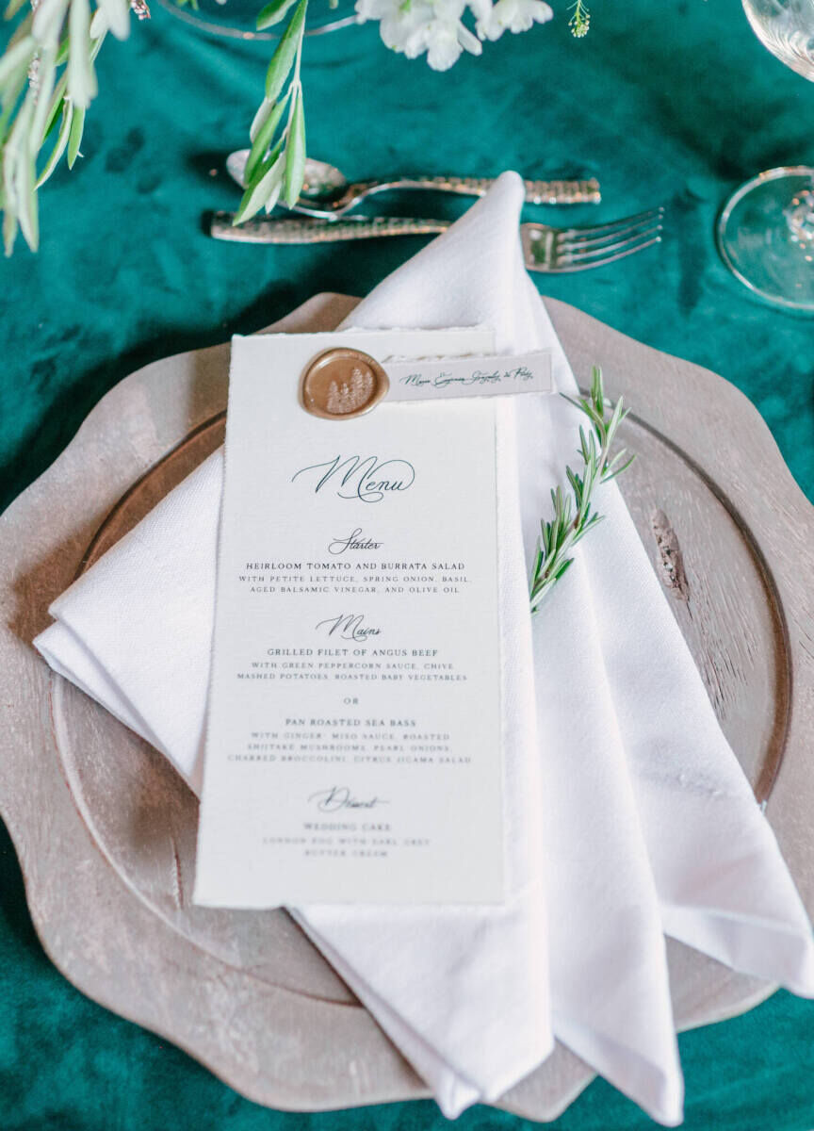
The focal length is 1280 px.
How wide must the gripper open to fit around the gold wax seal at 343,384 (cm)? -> 3cm
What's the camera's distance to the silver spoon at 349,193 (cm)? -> 54cm
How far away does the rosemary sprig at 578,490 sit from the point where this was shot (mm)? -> 443mm
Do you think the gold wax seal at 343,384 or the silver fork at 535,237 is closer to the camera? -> the gold wax seal
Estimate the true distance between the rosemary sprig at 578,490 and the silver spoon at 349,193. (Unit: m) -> 0.18m
